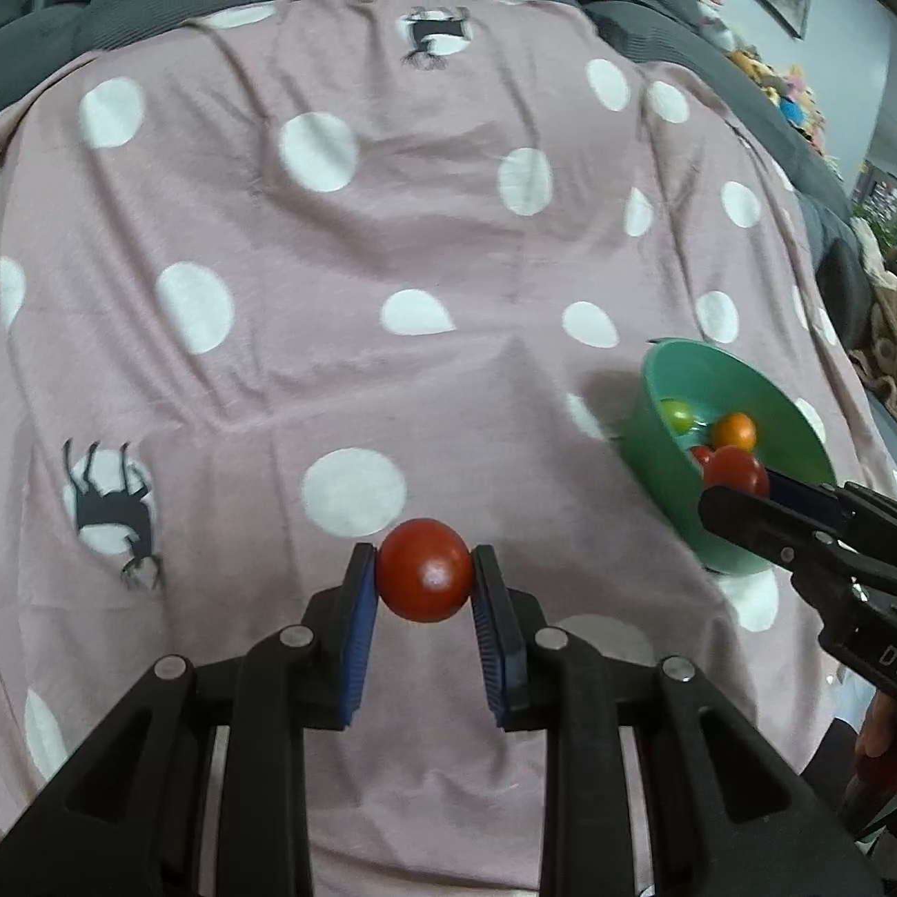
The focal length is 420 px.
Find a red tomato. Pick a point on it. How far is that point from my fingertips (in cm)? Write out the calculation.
Where the fingertips would meet: at (427, 560), depth ~ 13.1 cm
Red tomato: at (425, 577), depth ~ 10.2 cm
Forward = object depth - fingertip depth = 10.2 - 13.1 = -2.9 cm
Right of the fingertips ~ 0.0 cm
Down from the fingertips ~ -0.3 cm
Total distance = sqrt(forward**2 + right**2 + down**2) = sqrt((-2.9)**2 + 0.0**2 + (-0.3)**2) = 2.9 cm
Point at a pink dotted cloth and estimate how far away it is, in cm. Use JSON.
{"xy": [290, 290], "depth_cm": 31.1}
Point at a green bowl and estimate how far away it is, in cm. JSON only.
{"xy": [656, 415], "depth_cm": 23.5}
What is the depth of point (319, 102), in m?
0.24
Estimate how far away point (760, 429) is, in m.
0.31
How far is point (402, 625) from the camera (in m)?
0.22
